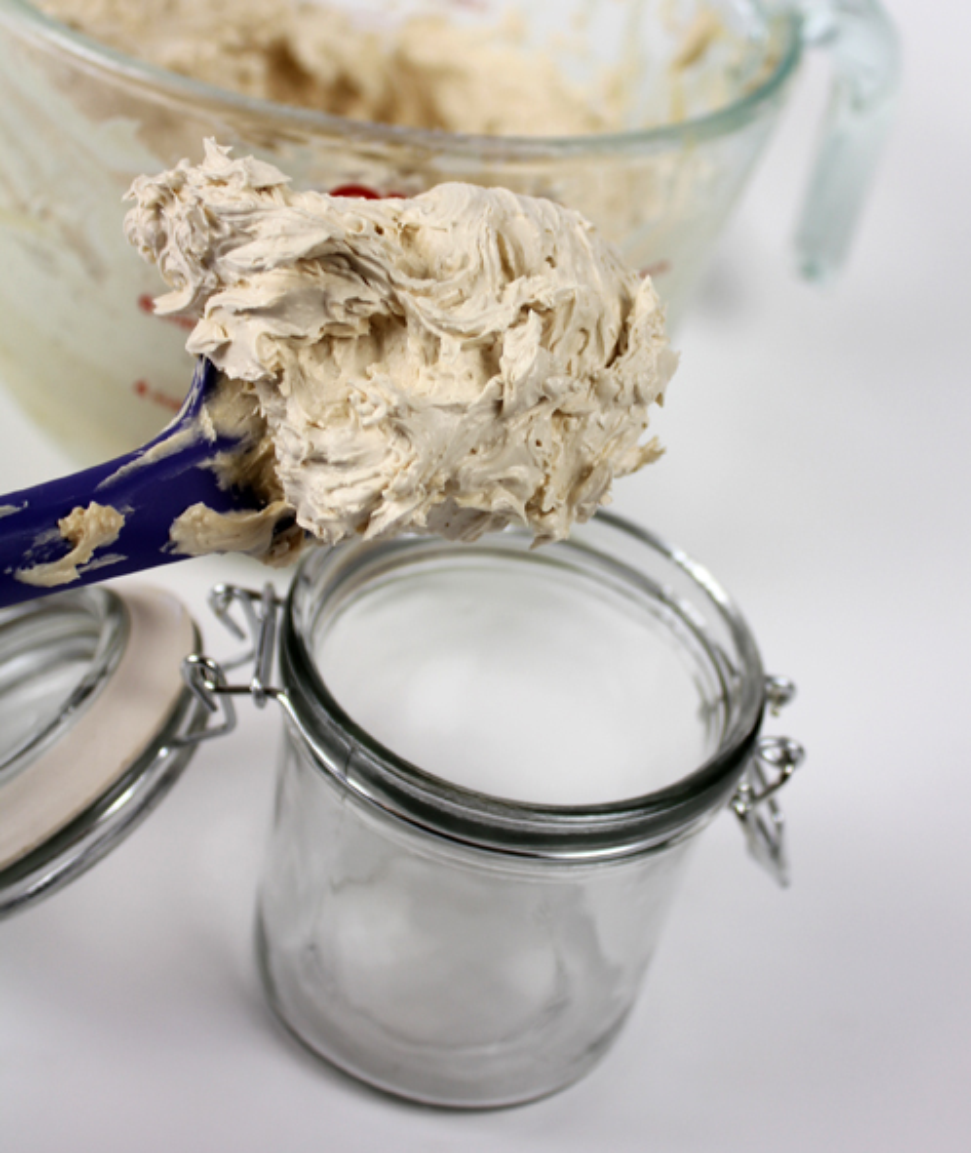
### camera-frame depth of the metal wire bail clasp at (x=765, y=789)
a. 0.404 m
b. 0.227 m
a

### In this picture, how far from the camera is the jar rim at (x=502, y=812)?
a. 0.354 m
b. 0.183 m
a

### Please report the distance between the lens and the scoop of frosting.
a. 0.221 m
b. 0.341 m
b

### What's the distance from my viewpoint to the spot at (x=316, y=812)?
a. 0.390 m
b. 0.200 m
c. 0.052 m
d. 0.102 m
a

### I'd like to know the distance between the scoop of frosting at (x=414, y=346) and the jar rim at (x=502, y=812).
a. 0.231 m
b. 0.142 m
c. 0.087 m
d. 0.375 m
c

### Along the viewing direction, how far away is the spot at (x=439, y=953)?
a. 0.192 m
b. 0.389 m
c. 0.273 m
b

